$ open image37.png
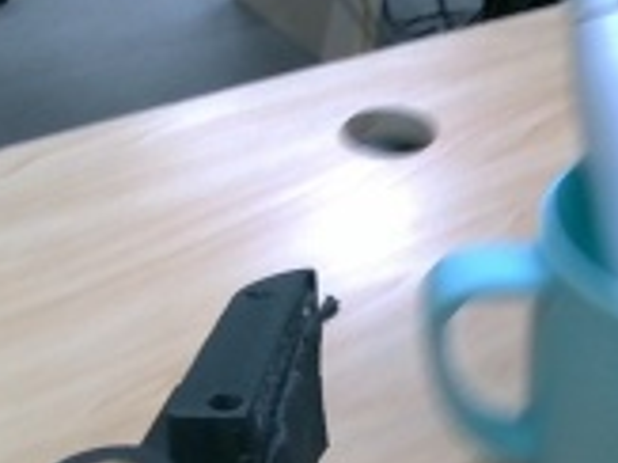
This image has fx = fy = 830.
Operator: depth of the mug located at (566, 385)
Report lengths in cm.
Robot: 21.8 cm.
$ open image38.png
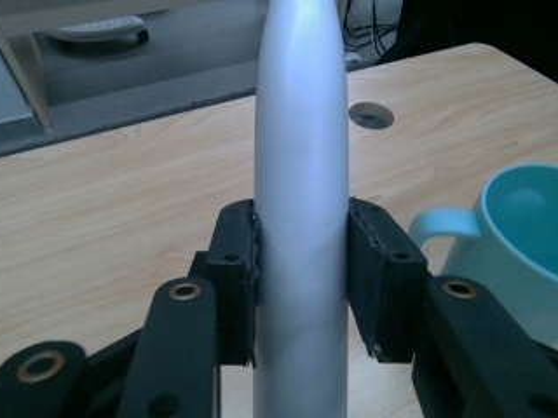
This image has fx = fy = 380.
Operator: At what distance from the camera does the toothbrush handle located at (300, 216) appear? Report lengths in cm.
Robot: Roughly 9.1 cm from the viewpoint.
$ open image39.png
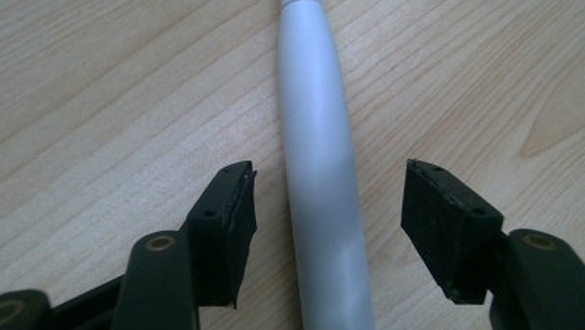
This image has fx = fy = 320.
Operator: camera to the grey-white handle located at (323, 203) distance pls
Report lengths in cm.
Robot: Depth: 11.2 cm.
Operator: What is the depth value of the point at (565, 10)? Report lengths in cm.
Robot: Its depth is about 14.5 cm.
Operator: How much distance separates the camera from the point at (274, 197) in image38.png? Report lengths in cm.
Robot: It's about 9.2 cm away.
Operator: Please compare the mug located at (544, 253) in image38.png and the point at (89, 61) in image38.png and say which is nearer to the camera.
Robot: The mug located at (544, 253) in image38.png sits closer.
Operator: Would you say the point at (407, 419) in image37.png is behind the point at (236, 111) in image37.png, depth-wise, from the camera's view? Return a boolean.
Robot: false
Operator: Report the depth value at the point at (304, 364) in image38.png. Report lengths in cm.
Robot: It's 9.2 cm away.
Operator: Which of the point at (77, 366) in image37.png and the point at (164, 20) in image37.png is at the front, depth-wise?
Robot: The point at (77, 366) in image37.png is the nearer one.
